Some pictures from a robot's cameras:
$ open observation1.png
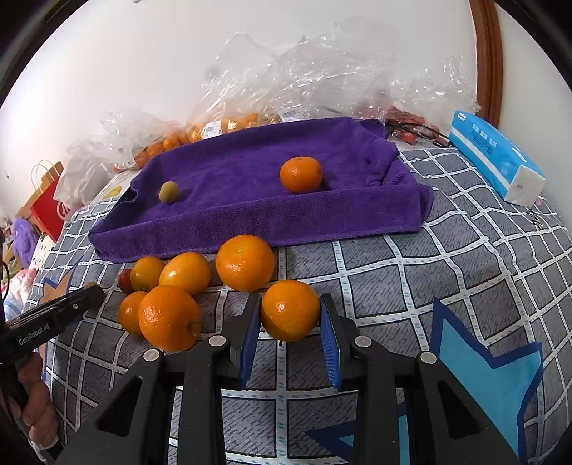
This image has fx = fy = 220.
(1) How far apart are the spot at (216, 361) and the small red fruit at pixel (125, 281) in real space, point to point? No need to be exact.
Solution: 6 inches
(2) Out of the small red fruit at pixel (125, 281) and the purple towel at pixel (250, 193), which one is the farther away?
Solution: The purple towel
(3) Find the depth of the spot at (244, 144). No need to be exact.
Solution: 12 inches
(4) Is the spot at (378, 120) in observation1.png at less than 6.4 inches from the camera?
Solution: No
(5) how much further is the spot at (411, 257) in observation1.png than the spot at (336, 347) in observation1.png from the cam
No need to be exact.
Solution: 3 inches
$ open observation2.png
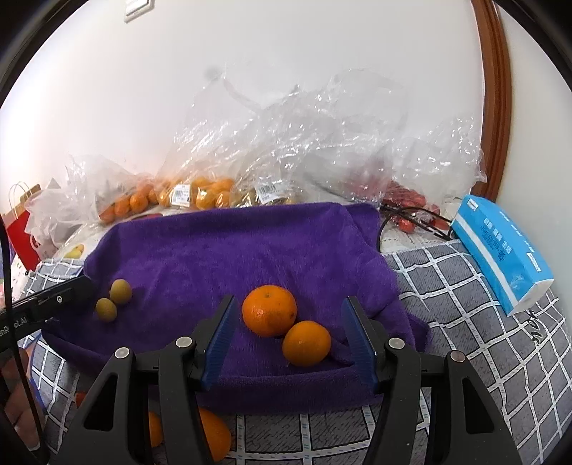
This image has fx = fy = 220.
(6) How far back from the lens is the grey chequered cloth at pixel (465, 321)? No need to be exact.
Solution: 6 inches
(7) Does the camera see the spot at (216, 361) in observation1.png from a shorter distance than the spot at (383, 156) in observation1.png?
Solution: Yes
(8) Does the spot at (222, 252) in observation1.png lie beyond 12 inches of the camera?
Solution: No
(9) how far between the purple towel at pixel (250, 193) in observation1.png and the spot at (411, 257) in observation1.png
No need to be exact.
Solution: 6 inches
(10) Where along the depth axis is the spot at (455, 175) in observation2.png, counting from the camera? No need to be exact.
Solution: 12 inches
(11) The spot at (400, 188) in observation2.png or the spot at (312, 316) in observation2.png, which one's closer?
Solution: The spot at (312, 316) in observation2.png
